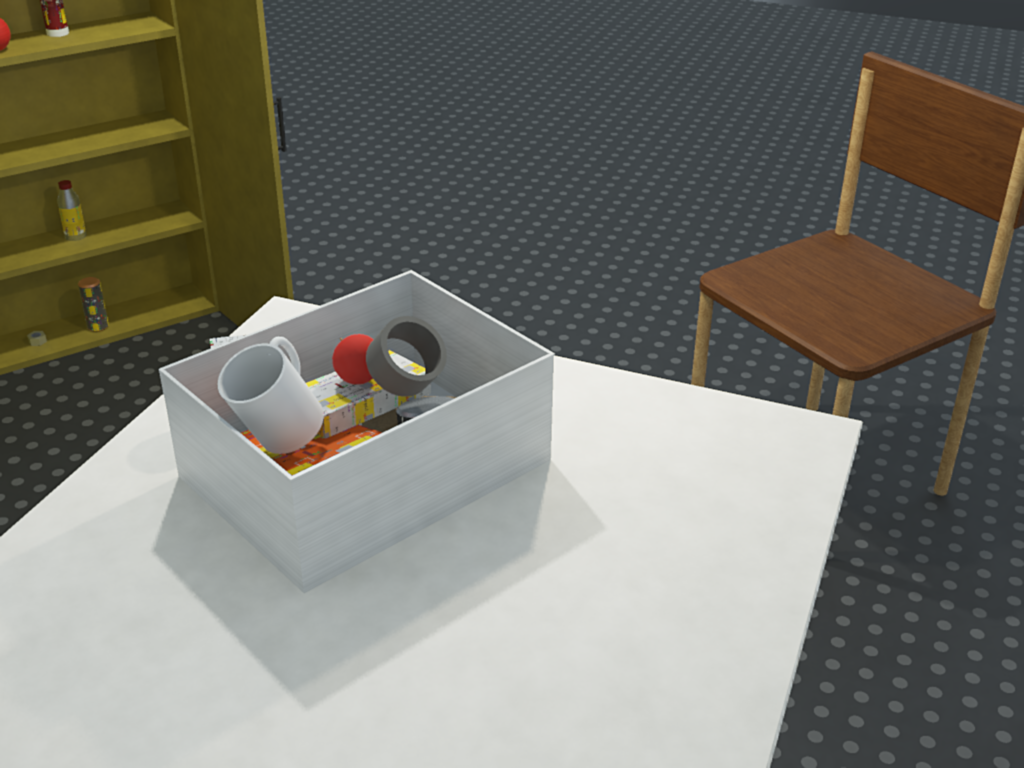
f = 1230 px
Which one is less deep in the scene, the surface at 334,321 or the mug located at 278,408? The mug located at 278,408
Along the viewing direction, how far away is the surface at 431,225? 3.71m
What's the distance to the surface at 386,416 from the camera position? 1.69m
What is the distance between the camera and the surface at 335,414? 1.57m
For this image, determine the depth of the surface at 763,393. 2.96m
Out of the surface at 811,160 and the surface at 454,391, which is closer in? The surface at 454,391
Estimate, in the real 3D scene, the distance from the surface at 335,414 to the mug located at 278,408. 0.12m
